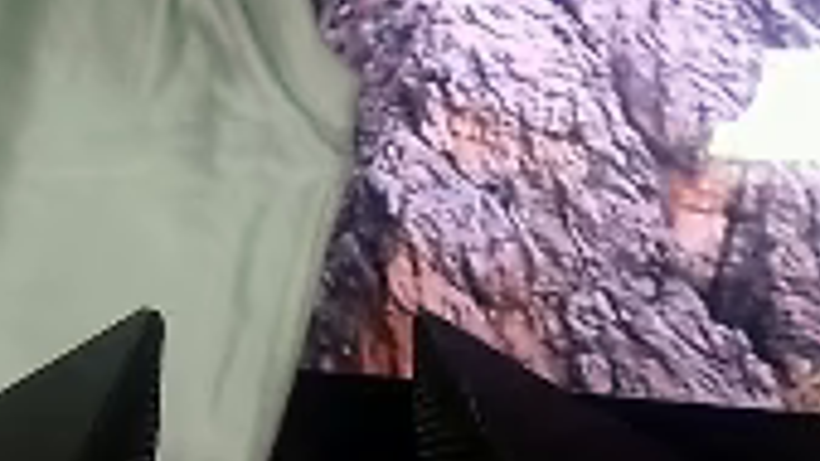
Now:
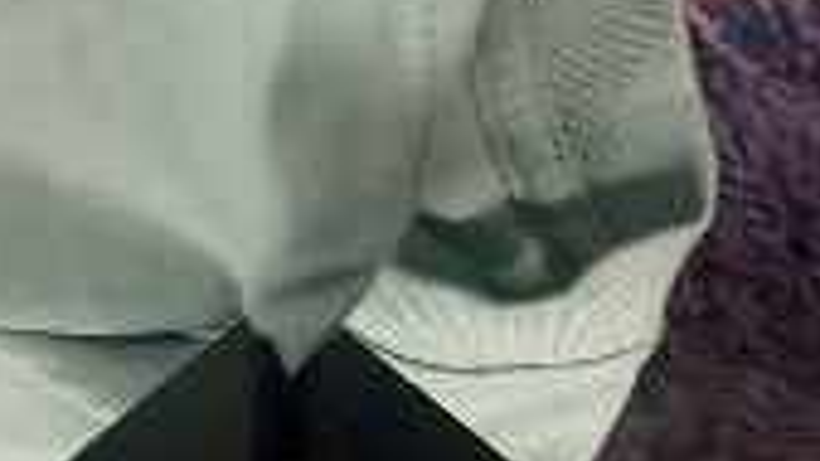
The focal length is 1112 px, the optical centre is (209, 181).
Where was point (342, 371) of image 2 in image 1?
on the gripper
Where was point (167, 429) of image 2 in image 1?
on the gripper
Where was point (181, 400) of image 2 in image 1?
on the gripper
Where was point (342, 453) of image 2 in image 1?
on the gripper
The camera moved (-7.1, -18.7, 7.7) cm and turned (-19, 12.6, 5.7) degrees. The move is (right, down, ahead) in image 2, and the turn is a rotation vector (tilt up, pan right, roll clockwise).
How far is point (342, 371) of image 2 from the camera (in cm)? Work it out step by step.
Same point in image 1: it moves with the camera, so can't triangulate
Depth by eye ≈ 13.8 cm
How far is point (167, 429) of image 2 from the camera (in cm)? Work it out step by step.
Same point in image 1: it moves with the camera, so can't triangulate
Depth by eye ≈ 12.0 cm
